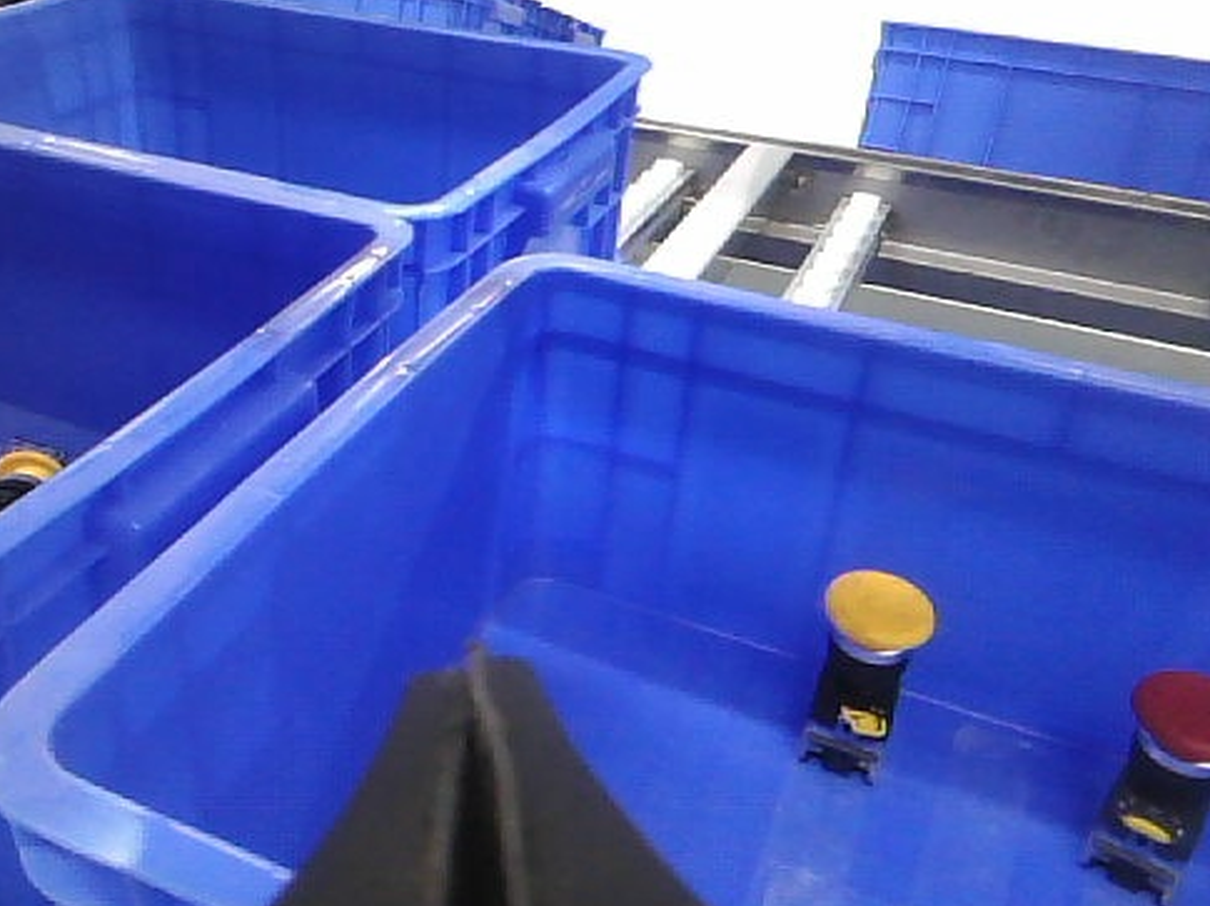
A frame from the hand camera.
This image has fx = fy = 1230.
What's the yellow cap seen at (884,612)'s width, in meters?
Approximately 0.039 meters.

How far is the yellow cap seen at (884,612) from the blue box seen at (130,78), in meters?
0.706 meters or so.

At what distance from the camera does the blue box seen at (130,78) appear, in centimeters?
Depth: 92.8 centimeters.

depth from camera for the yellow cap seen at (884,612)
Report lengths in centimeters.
The yellow cap seen at (884,612) sits about 44.3 centimeters away.

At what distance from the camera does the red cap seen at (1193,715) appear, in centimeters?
40.5 centimeters from the camera.

